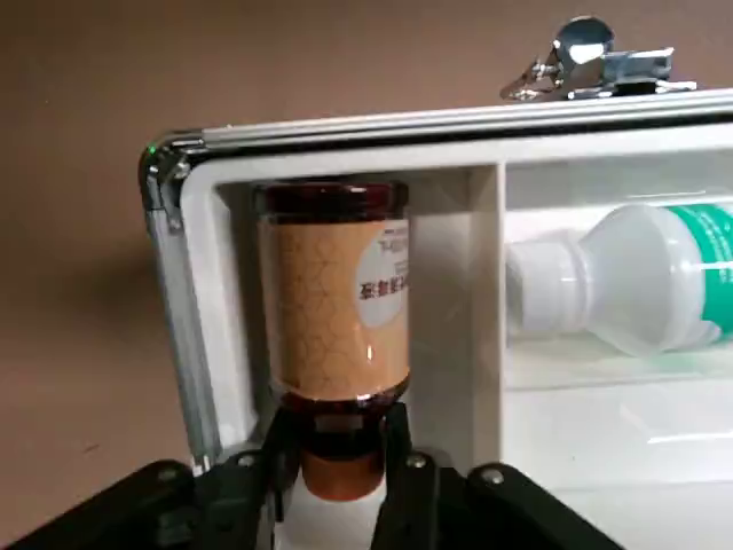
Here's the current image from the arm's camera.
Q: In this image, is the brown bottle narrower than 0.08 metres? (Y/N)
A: Y
